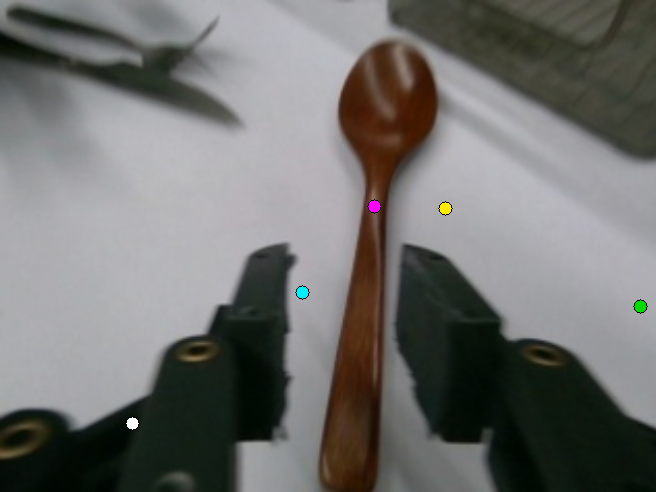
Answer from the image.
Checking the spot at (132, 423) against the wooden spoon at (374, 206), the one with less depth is the spot at (132, 423).
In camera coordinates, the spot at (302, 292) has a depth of 158 mm.
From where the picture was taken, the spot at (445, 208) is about 172 mm away.
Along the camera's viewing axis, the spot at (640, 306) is 144 mm out.
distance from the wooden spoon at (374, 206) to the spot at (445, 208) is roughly 30 mm
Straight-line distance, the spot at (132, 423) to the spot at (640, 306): 149 mm.
